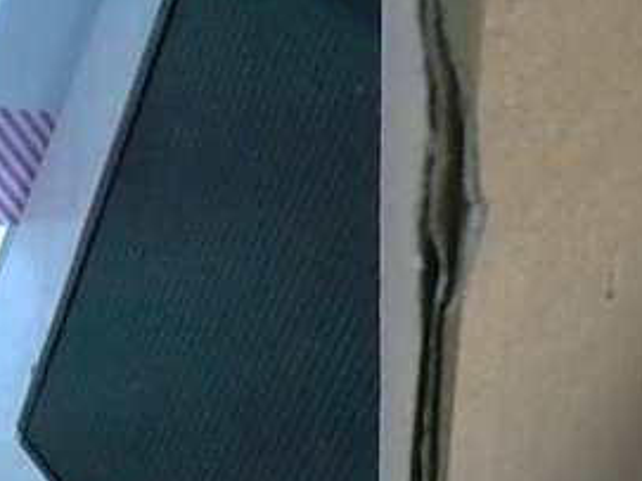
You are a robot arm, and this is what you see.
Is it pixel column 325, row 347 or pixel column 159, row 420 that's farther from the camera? Pixel column 159, row 420.
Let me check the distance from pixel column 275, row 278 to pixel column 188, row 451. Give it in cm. Approx. 9.6 cm.
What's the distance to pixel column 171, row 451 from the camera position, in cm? Approx. 41.3 cm.
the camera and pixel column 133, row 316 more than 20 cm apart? Yes.
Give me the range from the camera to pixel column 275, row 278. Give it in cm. Approx. 36.2 cm.
